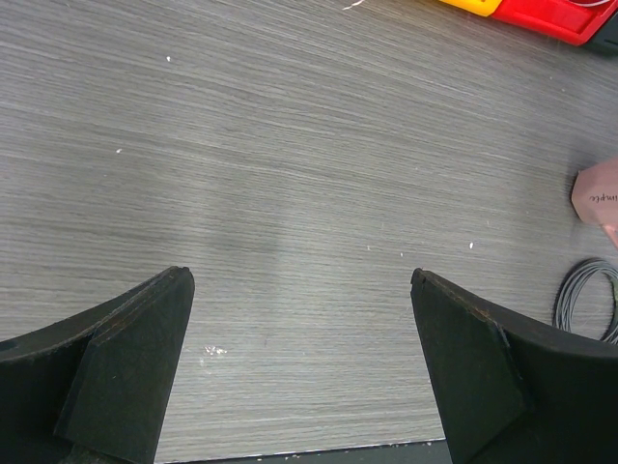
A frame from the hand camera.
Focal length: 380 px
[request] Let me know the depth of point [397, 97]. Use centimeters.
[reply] 32.8 cm
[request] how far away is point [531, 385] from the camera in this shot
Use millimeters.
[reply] 72 mm
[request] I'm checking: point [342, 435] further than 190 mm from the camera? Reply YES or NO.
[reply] YES
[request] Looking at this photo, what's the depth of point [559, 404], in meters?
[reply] 0.064 m
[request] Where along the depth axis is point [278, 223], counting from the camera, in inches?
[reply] 11.6 in
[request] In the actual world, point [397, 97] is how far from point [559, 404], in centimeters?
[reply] 30.4 cm
